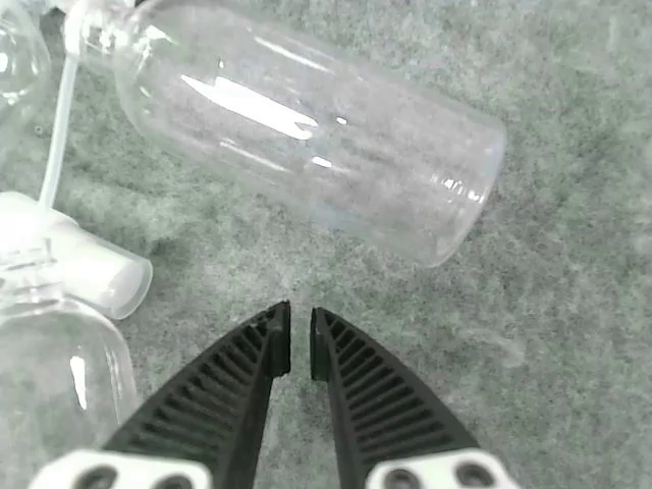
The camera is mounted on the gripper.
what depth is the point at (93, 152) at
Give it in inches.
5.7 inches.
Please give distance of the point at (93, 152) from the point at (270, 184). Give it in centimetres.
5.6 centimetres.
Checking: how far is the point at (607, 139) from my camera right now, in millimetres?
156 millimetres.
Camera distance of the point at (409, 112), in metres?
0.153 metres.
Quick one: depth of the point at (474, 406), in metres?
0.140 metres.
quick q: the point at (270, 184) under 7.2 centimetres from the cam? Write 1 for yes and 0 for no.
0
